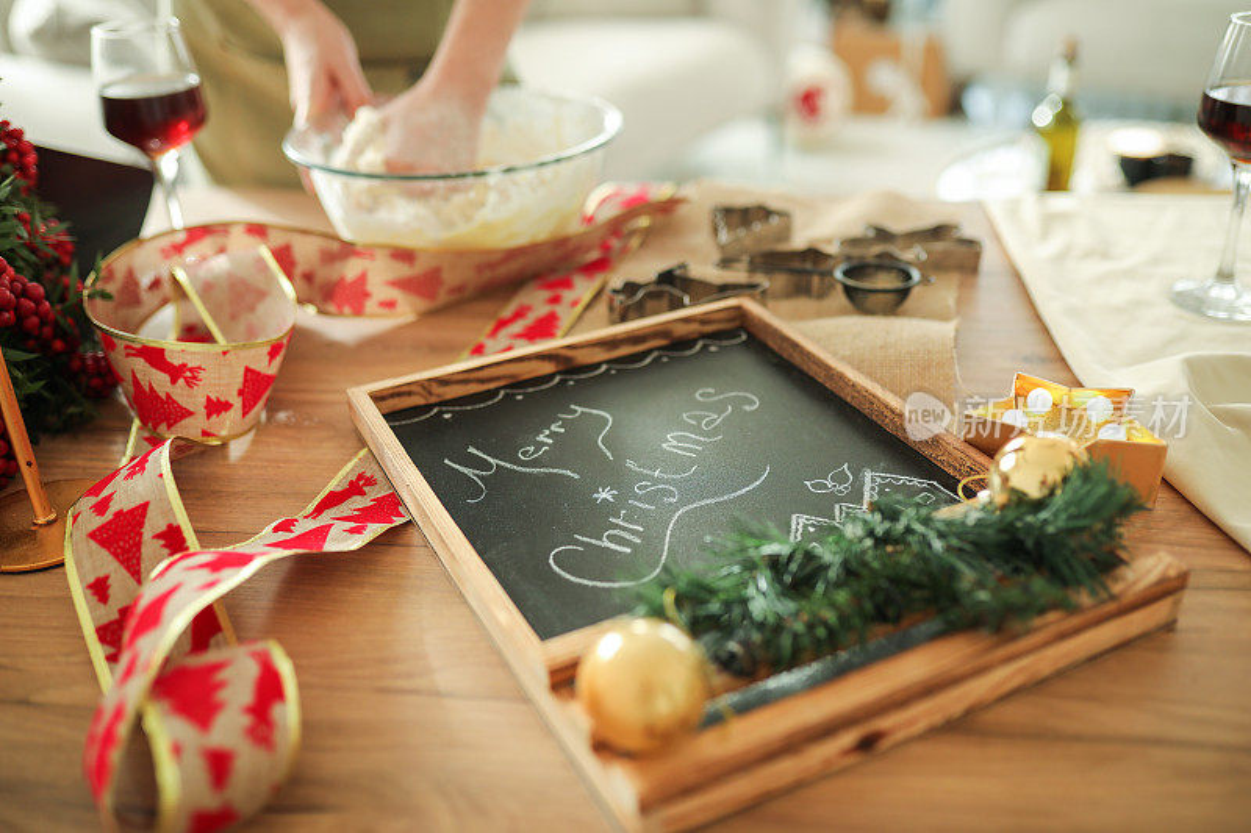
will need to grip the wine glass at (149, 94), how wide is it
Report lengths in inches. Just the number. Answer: 2.9
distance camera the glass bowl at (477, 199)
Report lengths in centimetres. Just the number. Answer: 107.9
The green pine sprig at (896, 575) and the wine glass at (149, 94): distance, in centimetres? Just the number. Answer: 67.4
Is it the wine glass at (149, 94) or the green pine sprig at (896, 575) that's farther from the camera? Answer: wine glass
